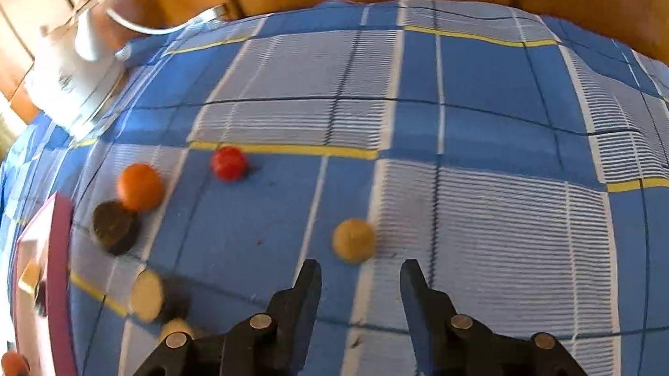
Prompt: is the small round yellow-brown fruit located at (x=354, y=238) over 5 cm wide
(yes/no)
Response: No

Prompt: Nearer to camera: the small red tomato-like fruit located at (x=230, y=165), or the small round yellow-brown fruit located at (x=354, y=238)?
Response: The small round yellow-brown fruit

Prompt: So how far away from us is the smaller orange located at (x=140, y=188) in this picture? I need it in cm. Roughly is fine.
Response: Approximately 17 cm

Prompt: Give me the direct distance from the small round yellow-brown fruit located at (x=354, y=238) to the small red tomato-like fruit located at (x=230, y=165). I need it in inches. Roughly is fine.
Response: Approximately 4 in

